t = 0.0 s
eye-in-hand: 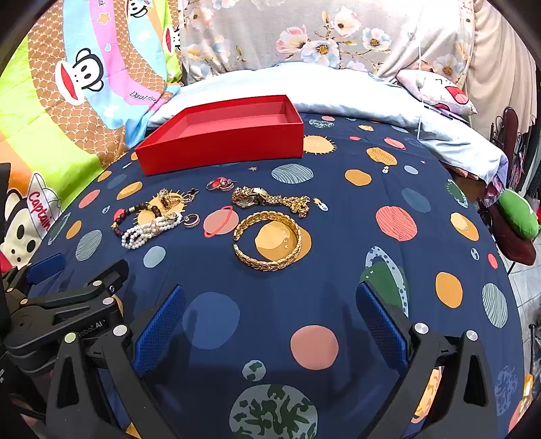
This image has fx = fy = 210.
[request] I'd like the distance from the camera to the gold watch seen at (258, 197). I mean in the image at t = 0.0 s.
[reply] 0.204 m
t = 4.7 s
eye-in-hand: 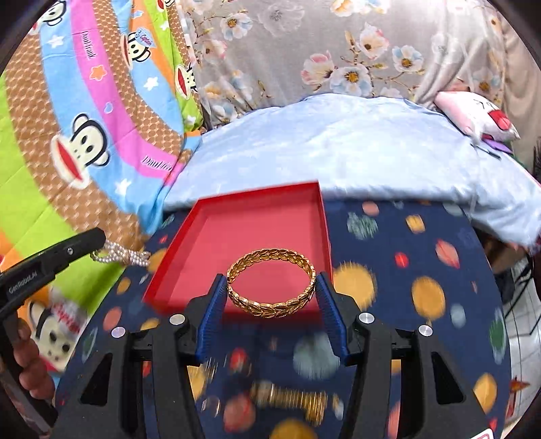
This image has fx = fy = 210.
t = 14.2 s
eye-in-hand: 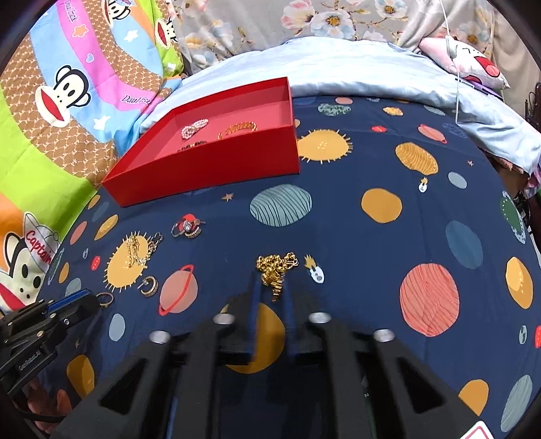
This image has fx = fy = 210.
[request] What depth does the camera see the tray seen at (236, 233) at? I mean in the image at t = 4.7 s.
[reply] 0.372 m
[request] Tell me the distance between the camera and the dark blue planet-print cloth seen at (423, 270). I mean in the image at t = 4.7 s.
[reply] 0.227 m
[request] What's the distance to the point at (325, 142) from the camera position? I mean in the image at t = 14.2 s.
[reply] 0.216 m
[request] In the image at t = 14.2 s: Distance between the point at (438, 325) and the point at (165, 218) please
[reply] 0.245 m
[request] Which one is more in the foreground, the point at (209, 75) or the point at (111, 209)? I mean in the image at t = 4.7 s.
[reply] the point at (111, 209)
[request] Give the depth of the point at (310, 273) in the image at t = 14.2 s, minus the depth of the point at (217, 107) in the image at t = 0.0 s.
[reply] -0.284 m
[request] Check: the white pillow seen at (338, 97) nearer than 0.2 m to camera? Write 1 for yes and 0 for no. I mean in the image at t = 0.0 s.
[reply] 0
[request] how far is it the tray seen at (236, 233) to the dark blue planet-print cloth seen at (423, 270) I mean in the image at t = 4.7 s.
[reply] 0.309 m
